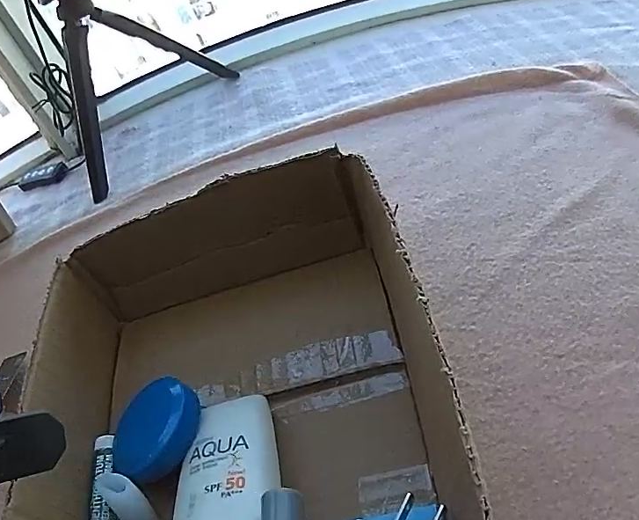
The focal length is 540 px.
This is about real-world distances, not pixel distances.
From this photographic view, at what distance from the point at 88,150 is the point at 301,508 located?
0.360 m

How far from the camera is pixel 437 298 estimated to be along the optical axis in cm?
26.4

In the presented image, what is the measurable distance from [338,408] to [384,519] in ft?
0.195

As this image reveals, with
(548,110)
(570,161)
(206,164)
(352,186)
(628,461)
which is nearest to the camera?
(628,461)

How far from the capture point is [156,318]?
303 millimetres

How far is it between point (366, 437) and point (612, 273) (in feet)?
0.491

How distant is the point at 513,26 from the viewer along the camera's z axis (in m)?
0.477

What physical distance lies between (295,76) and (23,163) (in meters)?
0.322

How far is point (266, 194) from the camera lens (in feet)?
0.897

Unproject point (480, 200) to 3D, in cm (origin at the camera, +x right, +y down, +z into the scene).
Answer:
(9.2, -3.8, 30.5)

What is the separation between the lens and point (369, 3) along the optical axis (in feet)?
1.794

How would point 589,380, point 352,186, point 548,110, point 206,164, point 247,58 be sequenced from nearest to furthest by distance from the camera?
point 589,380 < point 352,186 < point 548,110 < point 206,164 < point 247,58

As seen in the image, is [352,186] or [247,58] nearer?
[352,186]

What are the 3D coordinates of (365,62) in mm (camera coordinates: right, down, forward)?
(43, -186, 483)

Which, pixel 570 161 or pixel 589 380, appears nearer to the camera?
pixel 589 380

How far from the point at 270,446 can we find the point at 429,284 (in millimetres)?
117

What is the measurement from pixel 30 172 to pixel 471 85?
0.449 metres

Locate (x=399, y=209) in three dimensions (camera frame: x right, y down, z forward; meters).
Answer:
(0.046, -0.031, 0.317)

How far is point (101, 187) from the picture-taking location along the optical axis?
444 mm

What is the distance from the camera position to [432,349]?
17.4cm

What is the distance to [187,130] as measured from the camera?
1.592 ft

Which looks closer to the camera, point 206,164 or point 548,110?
point 548,110

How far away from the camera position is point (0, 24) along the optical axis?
17.40 inches
